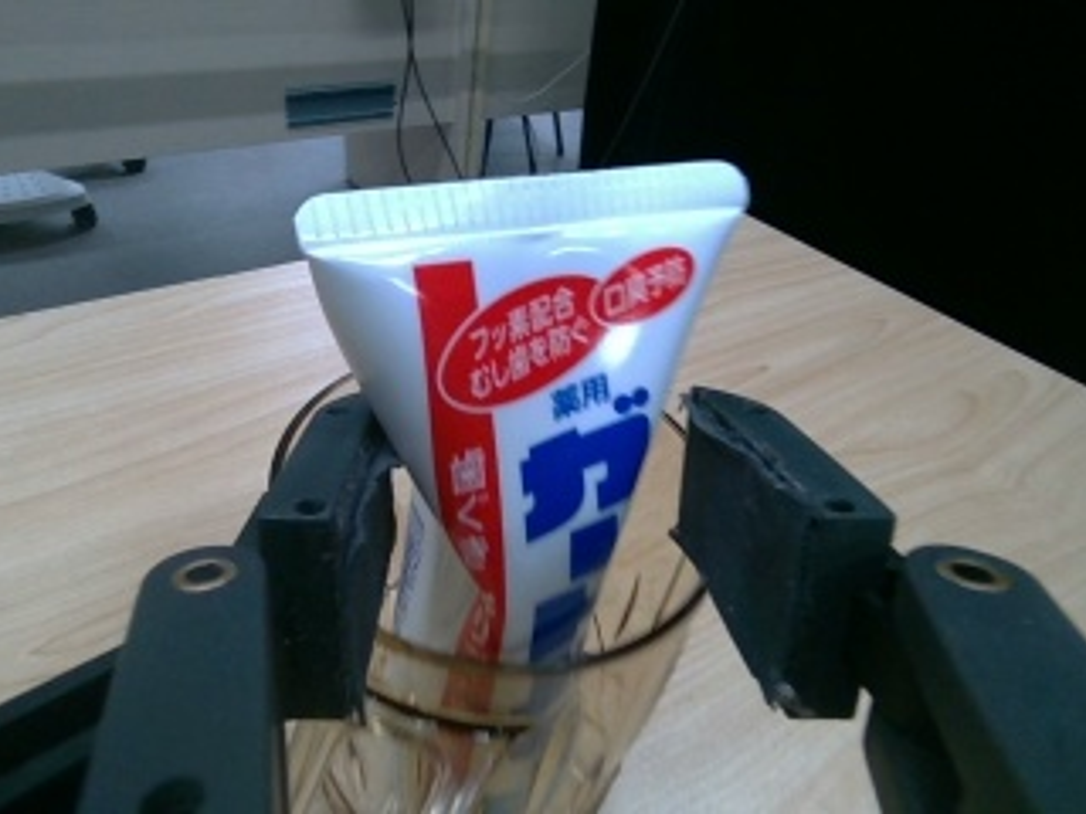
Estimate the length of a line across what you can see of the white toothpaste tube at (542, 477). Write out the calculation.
Physical size ≈ 5.6 cm
Endpoints: (518, 180), (558, 660)
Apparent size = √((558 - 518)² + (660 - 180)²) = 482 px
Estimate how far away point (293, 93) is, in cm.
132.0
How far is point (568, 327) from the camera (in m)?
0.073
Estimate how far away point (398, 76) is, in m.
1.399
